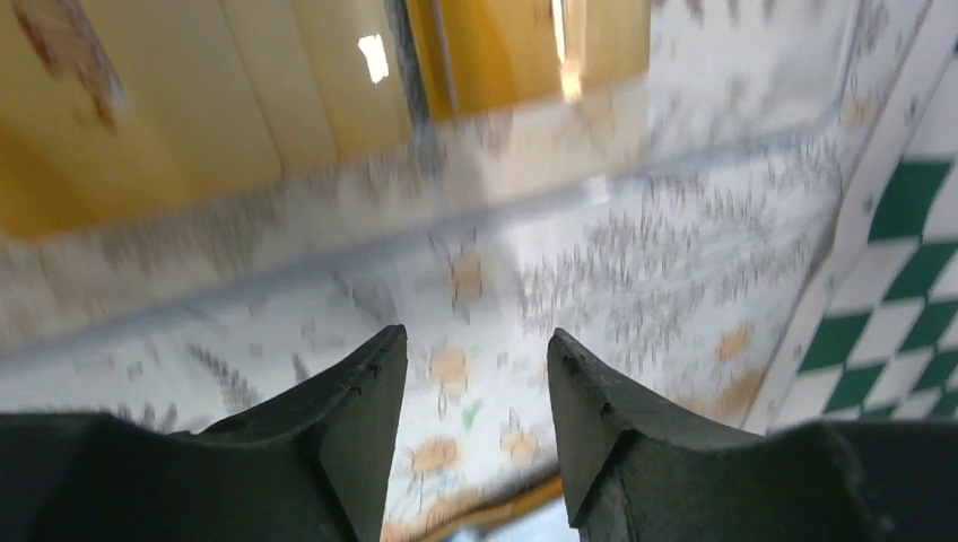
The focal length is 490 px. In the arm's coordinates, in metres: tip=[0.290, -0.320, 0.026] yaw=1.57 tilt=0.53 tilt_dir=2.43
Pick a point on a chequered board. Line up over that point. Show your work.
Chequered board: pixel (879, 361)
Where the gripper would land: (462, 318)
Gap right in the image ≈ 0.236 m
Gap up in the image ≈ -0.077 m
Image right, in the arm's axes = (cos(yaw), sin(yaw)) = (cos(1.57), sin(1.57)) = (0.001, 1.000)
Image up, in the arm's axes = (-sin(yaw), cos(yaw)) = (-1.000, 0.001)
Move = gap right × image right + gap up × image up = 0.236 × (0.001, 1.000) + (-0.077) × (-1.000, 0.001) = (0.077, 0.236) m
Target = tip + move = (0.290, -0.320) + (0.077, 0.236) = (0.367, -0.084) m
Length of the move = √(0.077² + 0.236²) = 0.248 m
Lined up already (within 0.02 m)? 0.248 ≥ 0.02, so no
